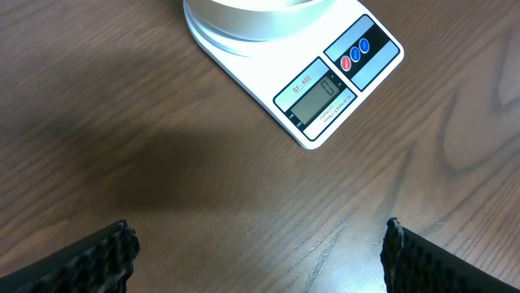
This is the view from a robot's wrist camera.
Input: Tell the distance of the fingers tips to the scale near (307,52).
Output: 20.9cm.
